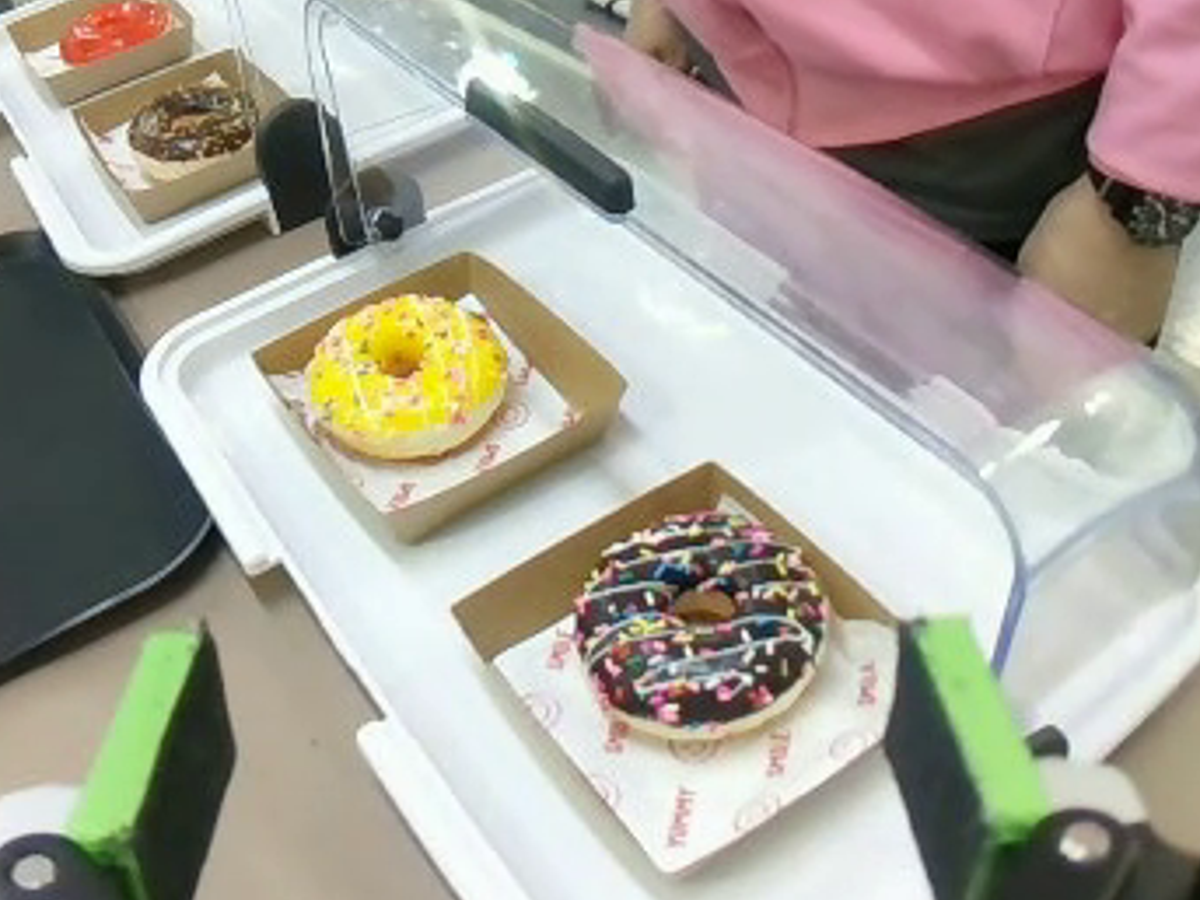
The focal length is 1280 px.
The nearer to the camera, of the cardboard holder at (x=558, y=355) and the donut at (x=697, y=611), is the donut.
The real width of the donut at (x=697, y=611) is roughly nine centimetres.
